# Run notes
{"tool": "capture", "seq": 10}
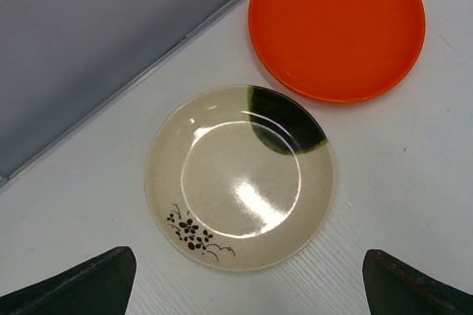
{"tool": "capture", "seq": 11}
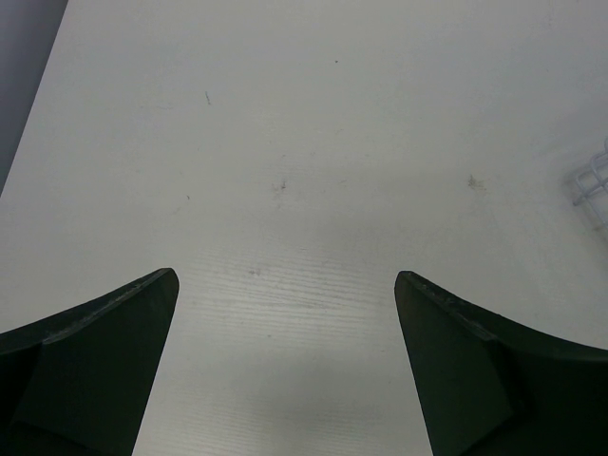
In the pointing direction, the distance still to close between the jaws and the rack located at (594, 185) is 7.4 inches.
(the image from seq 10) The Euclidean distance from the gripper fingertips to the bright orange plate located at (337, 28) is 10.6 inches.
